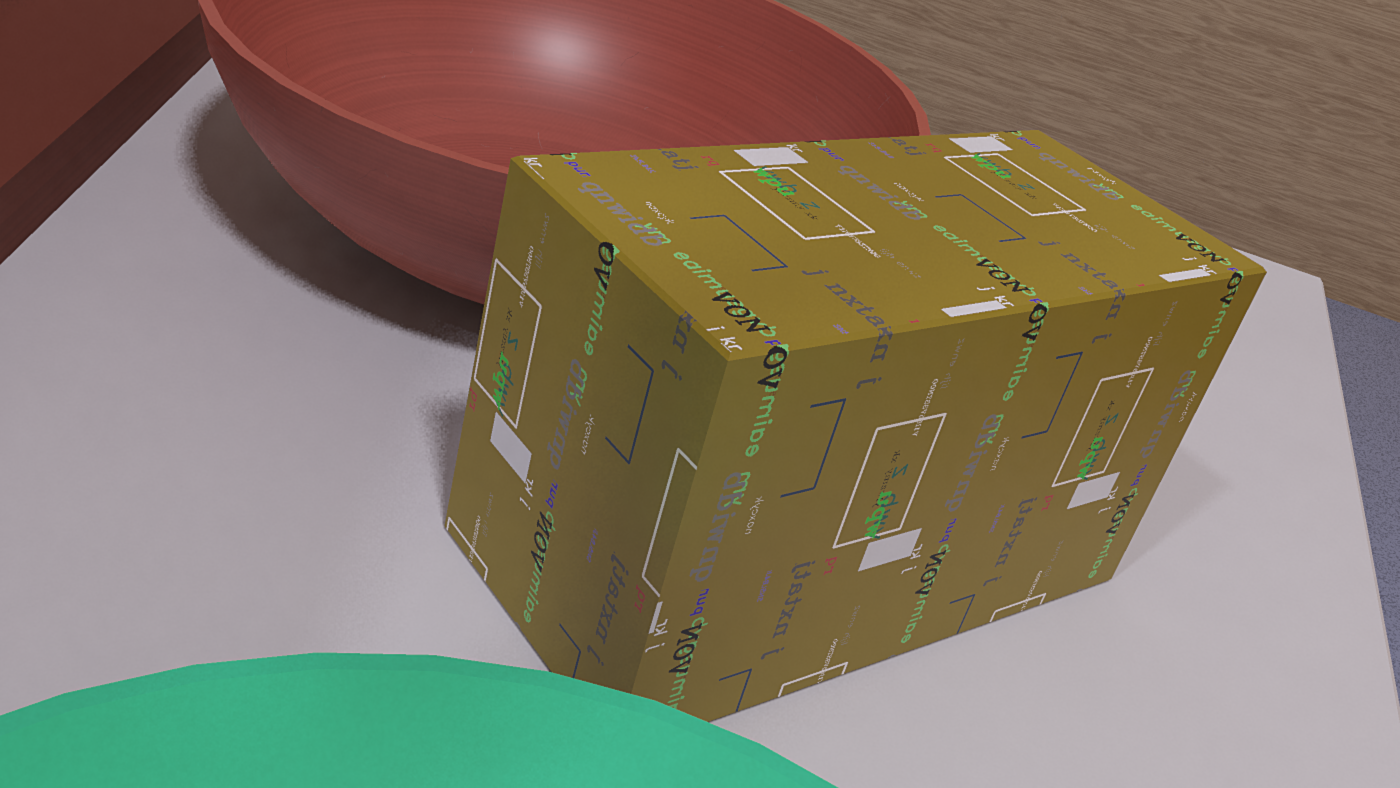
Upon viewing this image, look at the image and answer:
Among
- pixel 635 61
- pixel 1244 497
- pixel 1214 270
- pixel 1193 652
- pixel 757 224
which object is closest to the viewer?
pixel 757 224

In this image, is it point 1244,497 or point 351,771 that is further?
point 1244,497

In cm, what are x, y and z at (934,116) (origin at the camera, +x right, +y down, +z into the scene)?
(44.6, -52.7, 268.0)

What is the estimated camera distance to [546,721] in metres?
0.186

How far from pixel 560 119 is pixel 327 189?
5.23 inches

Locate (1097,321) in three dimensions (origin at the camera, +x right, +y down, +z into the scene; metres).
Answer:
(0.066, -0.012, 0.236)

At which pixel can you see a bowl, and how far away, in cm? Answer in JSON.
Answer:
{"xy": [520, 101], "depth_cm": 41.1}

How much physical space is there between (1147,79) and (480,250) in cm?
246.1

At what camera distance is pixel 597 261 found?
0.682 ft

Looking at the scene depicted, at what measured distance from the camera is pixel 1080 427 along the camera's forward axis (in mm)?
253

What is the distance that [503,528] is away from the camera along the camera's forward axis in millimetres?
244

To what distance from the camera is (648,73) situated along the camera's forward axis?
418 mm

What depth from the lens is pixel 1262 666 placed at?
0.945 ft

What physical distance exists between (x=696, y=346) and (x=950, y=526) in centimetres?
7.7

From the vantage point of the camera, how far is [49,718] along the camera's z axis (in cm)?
16.4

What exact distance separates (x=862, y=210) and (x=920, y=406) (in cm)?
3.9

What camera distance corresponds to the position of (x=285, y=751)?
17.8cm

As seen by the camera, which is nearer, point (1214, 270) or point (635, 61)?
point (1214, 270)
